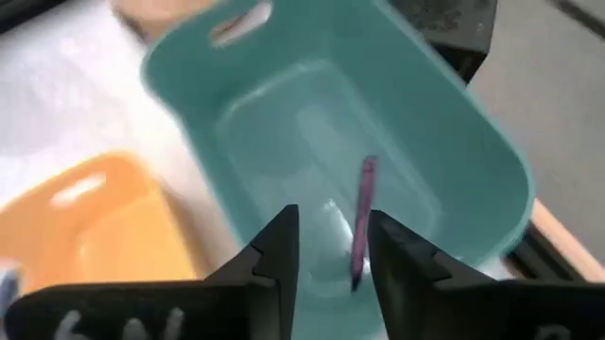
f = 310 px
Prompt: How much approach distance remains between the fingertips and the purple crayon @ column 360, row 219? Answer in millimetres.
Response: Approx. 94 millimetres.

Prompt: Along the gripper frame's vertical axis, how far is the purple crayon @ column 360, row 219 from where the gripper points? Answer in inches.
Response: Down by 2.1 inches.

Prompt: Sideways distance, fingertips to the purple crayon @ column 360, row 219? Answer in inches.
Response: Right by 1.1 inches.

